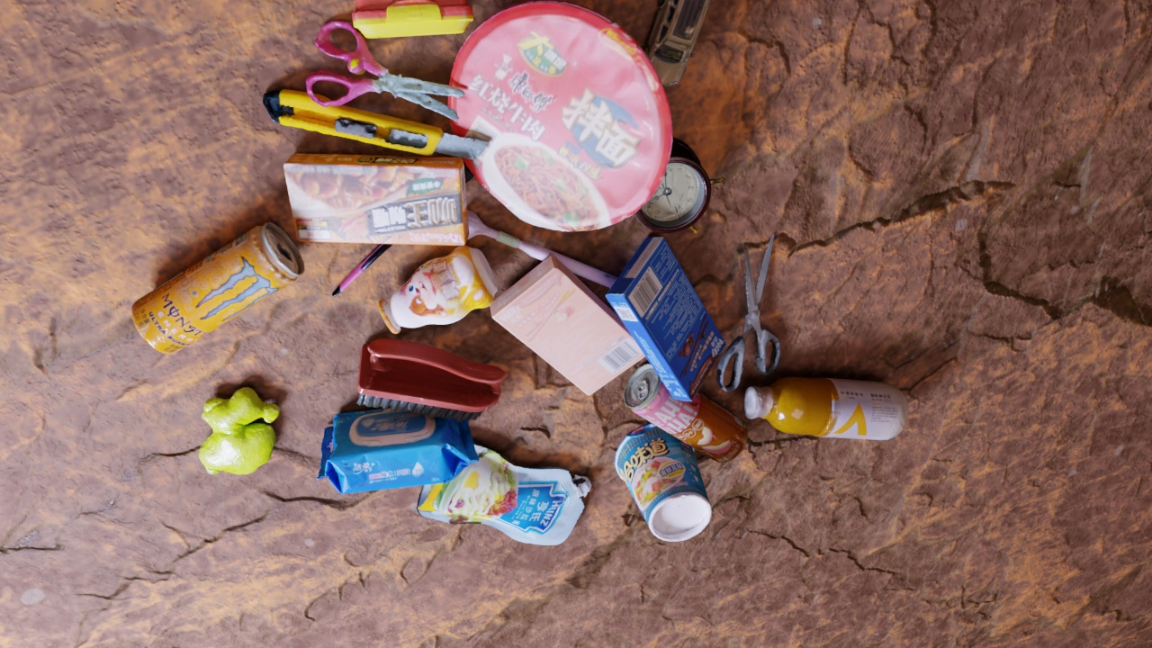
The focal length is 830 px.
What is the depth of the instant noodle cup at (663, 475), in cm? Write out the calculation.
Edges: (636, 429), (696, 535)
Actual size across the line of sight ≈ 13.7 cm
Size in pixels = √((696 − 636)² + (535 − 429)²) = 122 px
Distance from the camera = focal length × actual size ÷ size in pixels = 830 × 13.7 ÷ 122 = 93.2 cm
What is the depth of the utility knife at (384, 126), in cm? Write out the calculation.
Edges: (263, 102), (485, 150)
Actual size across the line of sight ≈ 19.0 cm
Size in pixels = √((485 − 263)² + (150 − 102)²) = 227 px
Distance from the camera = focal length × actual size ÷ size in pixels = 830 × 19.0 ÷ 227 = 69.5 cm
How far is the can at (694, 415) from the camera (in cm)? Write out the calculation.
Edges: (628, 380), (742, 447)
Actual size across the line of sight ≈ 14.8 cm
Size in pixels = √((742 − 628)² + (447 − 380)²) = 132 px
Distance from the camera = focal length × actual size ÷ size in pixels = 830 × 14.8 ÷ 132 = 93.1 cm
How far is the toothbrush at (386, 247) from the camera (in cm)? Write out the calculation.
Edges: (332, 295), (470, 170)
Actual size across the line of sight ≈ 17.4 cm
Size in pixels = √((470 − 332)² + (295 − 170)²) = 186 px
Distance from the camera = focal length × actual size ÷ size in pixels = 830 × 17.4 ÷ 186 = 77.6 cm
